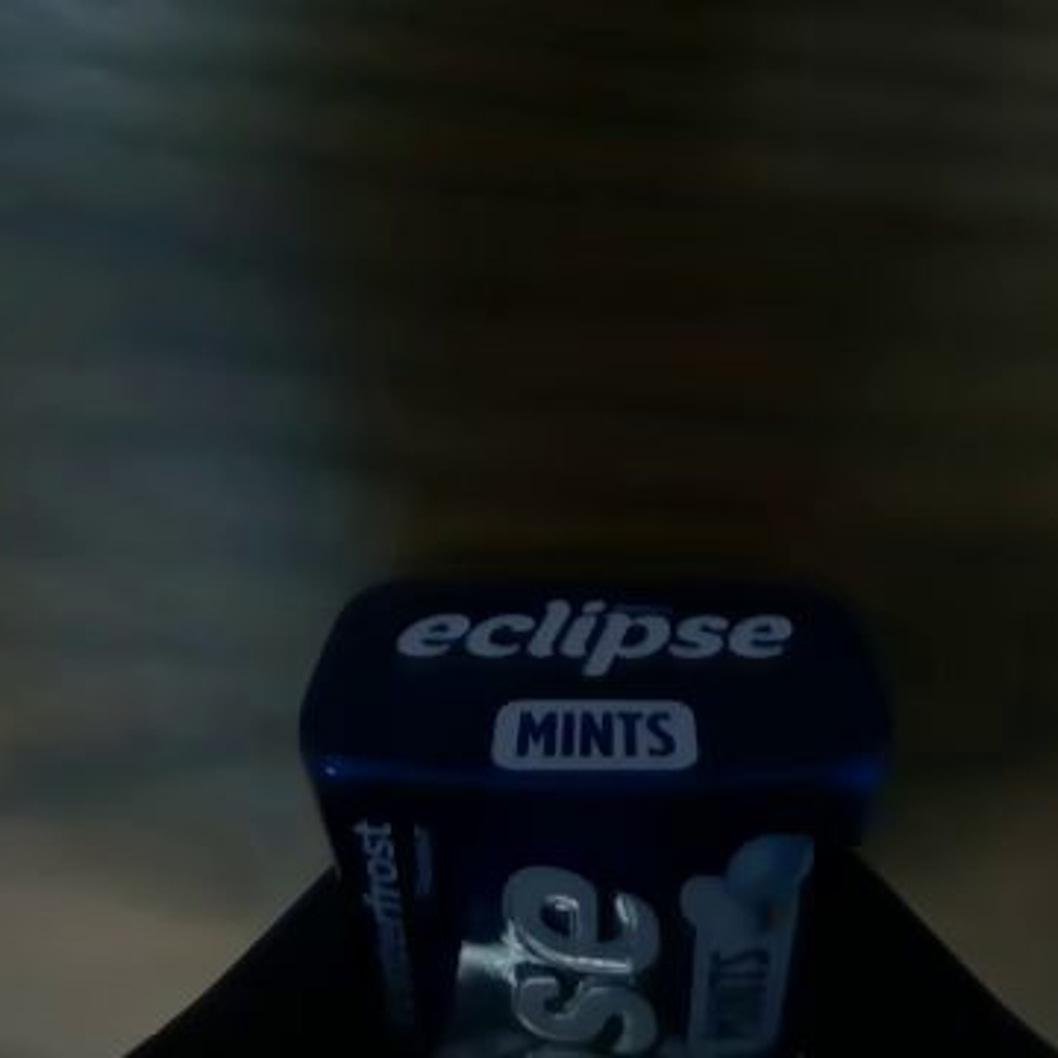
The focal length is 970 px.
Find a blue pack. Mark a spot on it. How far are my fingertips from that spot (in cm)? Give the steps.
Where the fingertips would meet: pixel (623, 834), depth: about 9.9 cm
Blue pack: pixel (598, 747), depth: about 6.5 cm
Forward = object depth - fingertip depth = 6.5 - 9.9 = -3.4 cm
Right of the fingertips: about -0.2 cm
Down from the fingertips: about -1.6 cm
Total distance = sqrt(forward^2 + right^2 + down^2) = sqrt((-3.4)^2 + (-0.2)^2 + (-1.6)^2) = 3.8 cm
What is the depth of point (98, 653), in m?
0.090
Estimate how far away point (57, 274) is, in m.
0.073
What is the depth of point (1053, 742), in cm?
9.8
